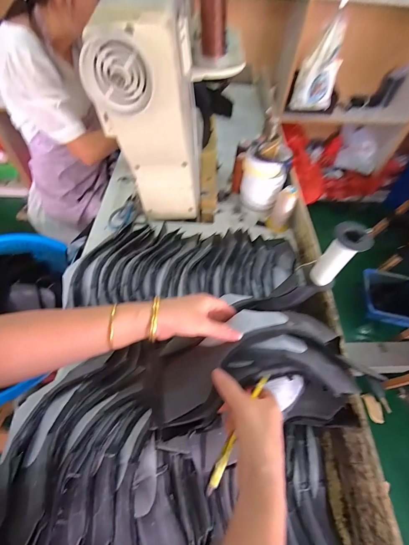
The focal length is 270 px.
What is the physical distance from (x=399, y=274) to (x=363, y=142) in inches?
35.52

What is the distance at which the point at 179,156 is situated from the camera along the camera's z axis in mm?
559

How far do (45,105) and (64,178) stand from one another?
290 millimetres

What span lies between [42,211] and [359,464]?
1.151 m

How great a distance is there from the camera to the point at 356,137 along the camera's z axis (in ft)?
5.733

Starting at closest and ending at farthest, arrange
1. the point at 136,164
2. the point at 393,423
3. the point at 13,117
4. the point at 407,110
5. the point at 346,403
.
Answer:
the point at 346,403 < the point at 136,164 < the point at 13,117 < the point at 393,423 < the point at 407,110

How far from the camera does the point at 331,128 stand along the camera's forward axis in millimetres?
1737

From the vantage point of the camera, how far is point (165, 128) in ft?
1.589

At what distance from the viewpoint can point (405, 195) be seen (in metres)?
1.927

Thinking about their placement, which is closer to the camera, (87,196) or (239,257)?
(239,257)

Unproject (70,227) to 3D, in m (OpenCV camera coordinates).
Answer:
(-0.517, -0.174, 1.029)

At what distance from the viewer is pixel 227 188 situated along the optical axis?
0.838m

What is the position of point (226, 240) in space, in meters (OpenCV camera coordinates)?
(0.053, -0.074, 0.628)

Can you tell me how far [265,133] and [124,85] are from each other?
2.030 feet

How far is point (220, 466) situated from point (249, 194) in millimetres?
611

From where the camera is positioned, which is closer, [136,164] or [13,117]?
[136,164]

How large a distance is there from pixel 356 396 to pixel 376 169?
6.170ft

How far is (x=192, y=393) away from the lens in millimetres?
334

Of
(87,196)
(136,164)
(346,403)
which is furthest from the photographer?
(87,196)

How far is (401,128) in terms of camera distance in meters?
1.645

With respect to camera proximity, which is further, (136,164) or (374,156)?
(374,156)

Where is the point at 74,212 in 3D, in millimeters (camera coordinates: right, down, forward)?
(-487, -226, 996)

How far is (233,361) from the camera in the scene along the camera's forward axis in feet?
1.196
